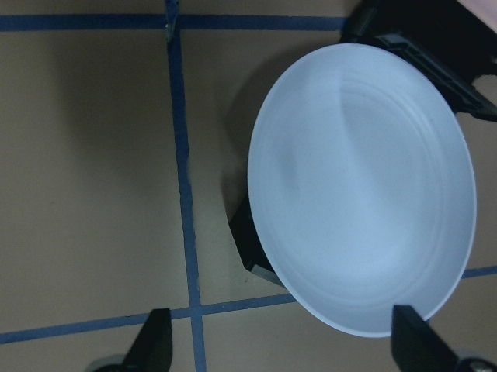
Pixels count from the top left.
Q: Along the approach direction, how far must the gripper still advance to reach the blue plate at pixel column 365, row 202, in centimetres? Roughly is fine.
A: The axial distance from the jaws to the blue plate at pixel column 365, row 202 is 14 centimetres.
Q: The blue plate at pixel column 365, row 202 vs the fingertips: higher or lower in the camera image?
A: In the camera image, the blue plate at pixel column 365, row 202 appears higher than the fingertips.
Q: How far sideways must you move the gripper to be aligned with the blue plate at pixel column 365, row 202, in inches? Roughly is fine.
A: With respect to the gripper tips, the lateral displacement of the blue plate at pixel column 365, row 202 is 3 inches to the right.
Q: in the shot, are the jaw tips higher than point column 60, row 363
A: Yes.
